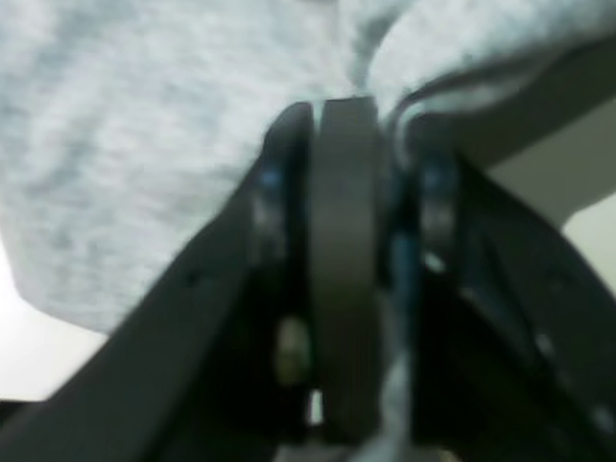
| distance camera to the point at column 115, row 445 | 6.6 cm |
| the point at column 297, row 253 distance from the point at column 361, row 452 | 2.6 cm |
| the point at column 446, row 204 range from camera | 9.4 cm |
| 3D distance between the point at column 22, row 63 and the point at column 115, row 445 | 11.6 cm |
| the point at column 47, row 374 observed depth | 18.0 cm |
